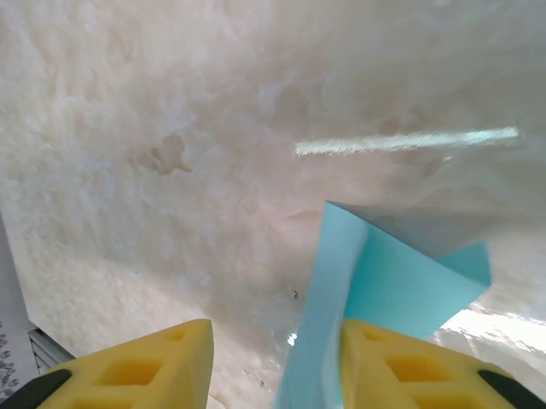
| left/right shift for the paper at [372, 279] | 4.6 centimetres right |
| the paper at [372, 279] offset from the fingertips along pointing direction | 5.7 centimetres |
